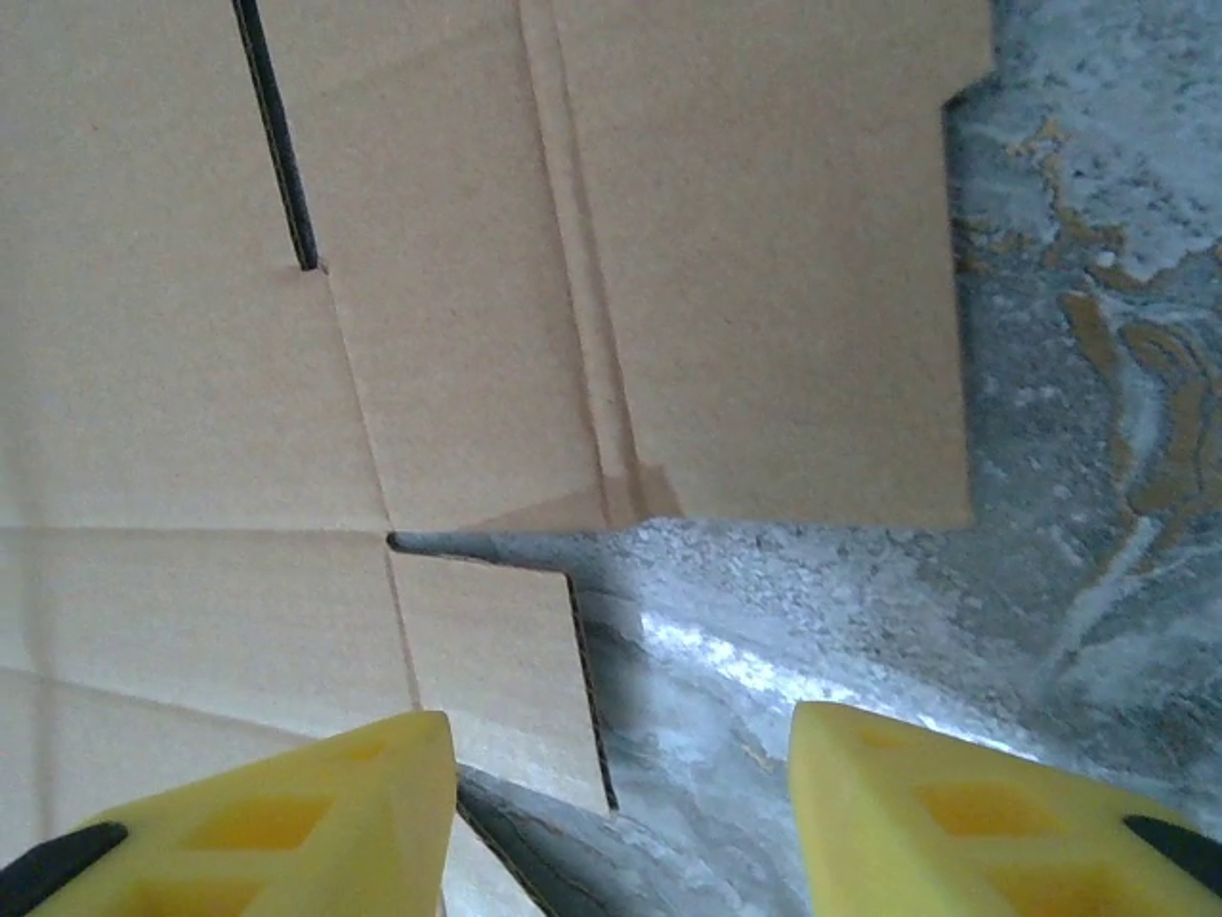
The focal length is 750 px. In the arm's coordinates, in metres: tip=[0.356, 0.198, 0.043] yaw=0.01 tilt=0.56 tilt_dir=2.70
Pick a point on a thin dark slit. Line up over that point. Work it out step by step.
Thin dark slit: at (270, 119)
Going straight down, the gripper lands at: (709, 649)
Offset right in the picture ≈ -0.086 m
Offset up in the picture ≈ 0.088 m
Picture right, in the arm's axes = (cos(yaw), sin(yaw)) = (cos(0.01), sin(0.01)) = (1.000, 0.010)
Picture up, in the arm's axes = (-sin(yaw), cos(yaw)) = (-0.010, 1.000)
Move = offset right × picture right + offset up × picture up = -0.086 × (1.000, 0.010) + 0.088 × (-0.010, 1.000) = (-0.087, 0.087) m
New position = tip + move = (0.356, 0.198) + (-0.087, 0.087) = (0.269, 0.285) m
Length of the move = √((-0.087)² + 0.087²) = 0.123 m
Lined up before the move (within 0.02 m)? 0.123 ≥ 0.02, so no
